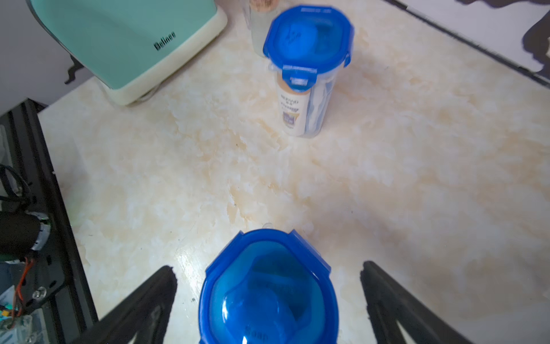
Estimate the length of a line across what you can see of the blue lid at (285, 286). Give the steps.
Actual span: about 8.3 cm
Edges: (202, 286), (332, 286)
Span in the image = 332 - 202 = 130 px
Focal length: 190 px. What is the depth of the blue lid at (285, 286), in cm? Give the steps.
Depth = focal length * actual span / span in the image = 190 * 8.3 / 130 = 12.1 cm
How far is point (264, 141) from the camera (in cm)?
32.0
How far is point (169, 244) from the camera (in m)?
0.282
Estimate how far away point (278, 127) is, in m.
0.326
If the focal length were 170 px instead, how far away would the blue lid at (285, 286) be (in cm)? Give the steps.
Depth = focal length * actual span / span in the image = 170 * 8.3 / 130 = 10.9 cm
